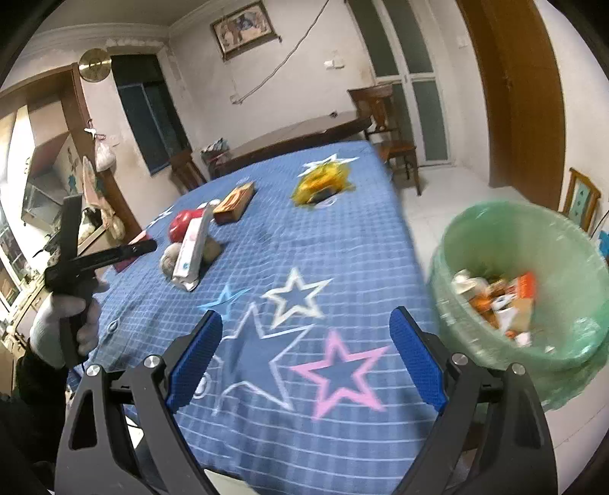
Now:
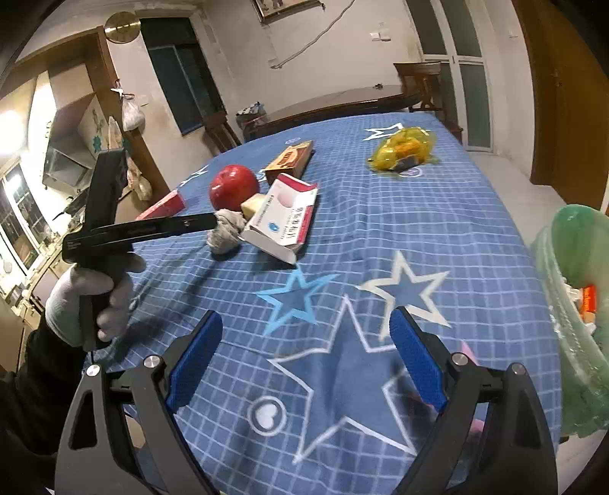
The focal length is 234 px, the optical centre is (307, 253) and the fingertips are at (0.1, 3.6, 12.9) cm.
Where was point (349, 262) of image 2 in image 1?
[260, 279]
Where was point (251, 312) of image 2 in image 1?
[194, 319]
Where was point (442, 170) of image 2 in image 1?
[354, 195]
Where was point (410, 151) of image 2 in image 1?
[325, 184]
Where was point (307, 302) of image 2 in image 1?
[228, 308]
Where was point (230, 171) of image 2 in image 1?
[183, 216]
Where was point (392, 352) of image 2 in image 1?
[278, 337]
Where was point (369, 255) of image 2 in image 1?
[273, 273]
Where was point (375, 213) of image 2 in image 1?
[286, 240]
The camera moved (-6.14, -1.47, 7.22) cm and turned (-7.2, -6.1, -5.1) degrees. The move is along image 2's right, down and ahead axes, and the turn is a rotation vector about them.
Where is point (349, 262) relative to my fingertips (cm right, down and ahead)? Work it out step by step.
In image 1: (260, 279)
Lens distortion: small
Without the rotation = (260, 279) rotated by (7.2, 6.1, 5.1) degrees = (285, 246)
Shift in x = 285 - 349 = -64 px
Pixels from centre = 285 - 307 = -22 px
Depth = (focal length * move right - pixels from centre * move ahead) / shift = (234 * (-6.14) - (-22) * 7.22) / (-64) = (-1436.76 - (-158.84)) / (-64) = -1277.92 / (-64) = 20.0 cm
Right of the camera = (x - centre x) * depth / focal length = (349 - 307) * 20.0 / 234 = 3.6 cm
Down from the camera = (y - centre y) * depth / focal length = (262 - 253) * 20.0 / 234 = 0.8 cm
Offset = (right, down, depth) - fingertips = (3.6, 0.8, 20.0) - (0.1, 3.6, 12.9) = (3.5, -2.8, 7.1) cm
Between the fingers? no
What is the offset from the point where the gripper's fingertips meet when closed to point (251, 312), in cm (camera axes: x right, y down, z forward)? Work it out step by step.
In image 1: (194, 319)
Lens distortion: too large to triangulate
Estimated depth: about 18.4 cm
Right of the camera: about -4.6 cm
Down from the camera: about 4.9 cm
Offset = (right, down, depth) - fingertips = (-4.6, 4.9, 18.4) - (0.1, 3.6, 12.9) = (-4.7, 1.3, 5.5) cm
Between the fingers? no
